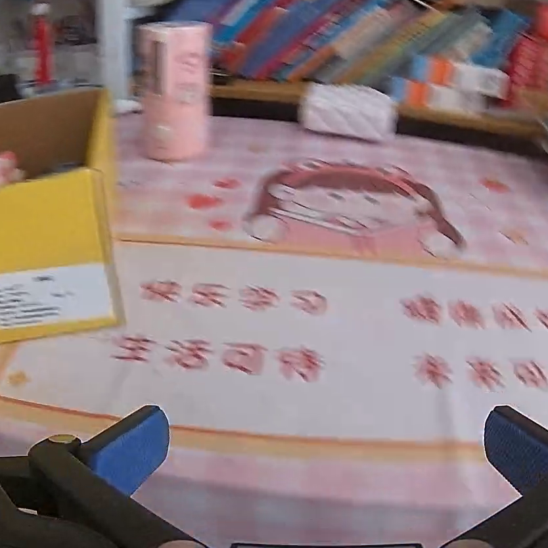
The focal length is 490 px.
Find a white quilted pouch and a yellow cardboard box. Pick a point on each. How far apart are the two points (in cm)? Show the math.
White quilted pouch: pixel (336, 110), depth: about 63.0 cm
Yellow cardboard box: pixel (11, 264), depth: about 26.1 cm
Offset in the image plane: about 31.1 cm
Depth offset = 63.0 - 26.1 = 36.9 cm
Total distance = sqrt(offset in the image plane^2 + depth offset^2) = sqrt(31.1^2 + 36.9^2) = 48.3 cm
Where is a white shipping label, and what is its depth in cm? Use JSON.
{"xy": [62, 294], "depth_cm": 28.8}
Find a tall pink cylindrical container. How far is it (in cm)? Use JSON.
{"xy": [175, 50], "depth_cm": 47.6}
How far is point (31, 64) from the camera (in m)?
0.794
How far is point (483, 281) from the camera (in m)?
0.411
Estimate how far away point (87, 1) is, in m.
0.790
